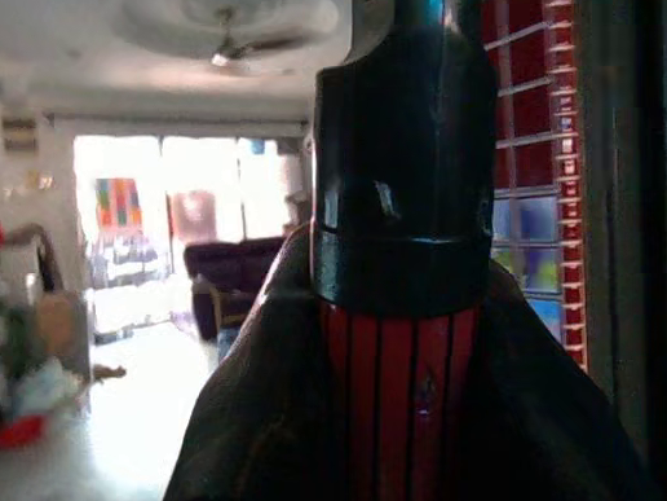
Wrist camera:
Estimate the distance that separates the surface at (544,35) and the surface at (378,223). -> It's about 500 mm.
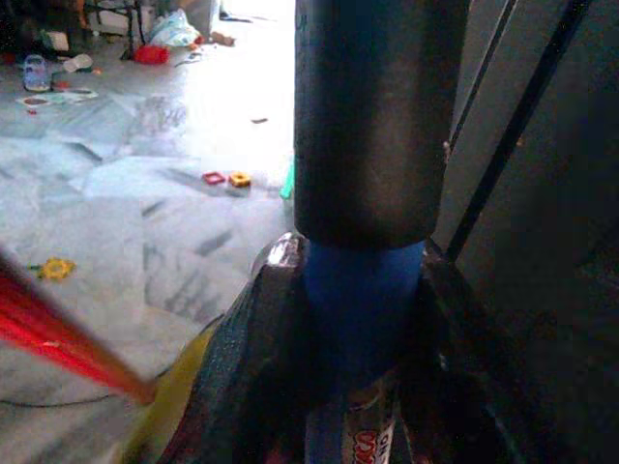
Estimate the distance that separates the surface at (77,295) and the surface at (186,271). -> It's about 271 mm.
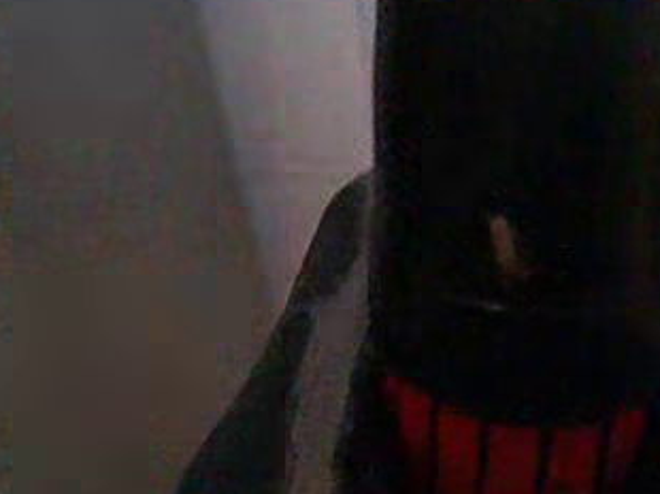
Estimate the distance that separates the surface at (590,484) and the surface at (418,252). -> It's about 23 mm.
